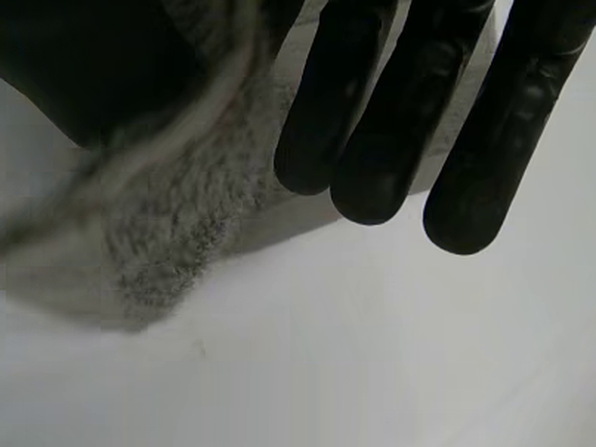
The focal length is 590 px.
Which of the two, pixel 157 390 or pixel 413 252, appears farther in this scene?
pixel 413 252

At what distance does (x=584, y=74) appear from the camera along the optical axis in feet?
1.492

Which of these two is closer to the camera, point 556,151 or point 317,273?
point 317,273

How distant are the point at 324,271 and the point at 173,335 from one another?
0.083 m

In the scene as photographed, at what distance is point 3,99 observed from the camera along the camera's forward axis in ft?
0.668

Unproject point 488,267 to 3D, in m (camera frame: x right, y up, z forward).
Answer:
(0.120, -0.027, 0.368)

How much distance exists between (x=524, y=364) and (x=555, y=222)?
104 mm

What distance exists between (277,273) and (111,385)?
87 mm

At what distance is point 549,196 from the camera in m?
0.416

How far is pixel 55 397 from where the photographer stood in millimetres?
213

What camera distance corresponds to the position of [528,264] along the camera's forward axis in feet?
1.299

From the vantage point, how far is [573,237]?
43.7 centimetres

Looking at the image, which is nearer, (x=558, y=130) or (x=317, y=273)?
(x=317, y=273)

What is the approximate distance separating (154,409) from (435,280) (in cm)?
17.6

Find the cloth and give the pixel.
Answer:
(172, 199)

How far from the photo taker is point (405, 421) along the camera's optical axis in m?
0.322

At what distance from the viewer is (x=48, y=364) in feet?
0.695

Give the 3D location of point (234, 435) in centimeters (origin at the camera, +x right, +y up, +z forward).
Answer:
(-2.8, -9.5, 25.7)
